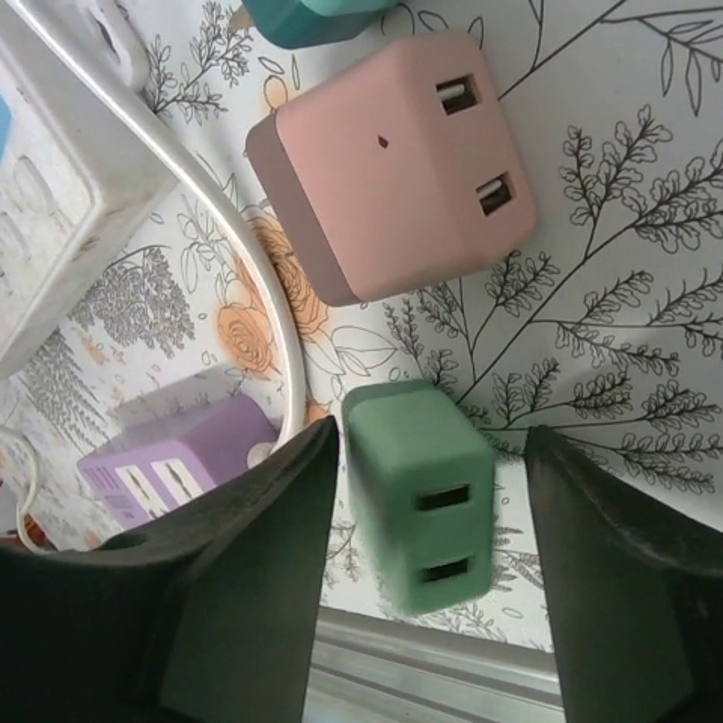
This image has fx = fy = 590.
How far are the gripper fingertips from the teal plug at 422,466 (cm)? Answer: 2.2 centimetres
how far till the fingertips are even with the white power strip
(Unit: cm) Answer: 6.0 centimetres
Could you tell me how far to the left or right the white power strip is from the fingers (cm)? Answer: Left: 10.5 centimetres
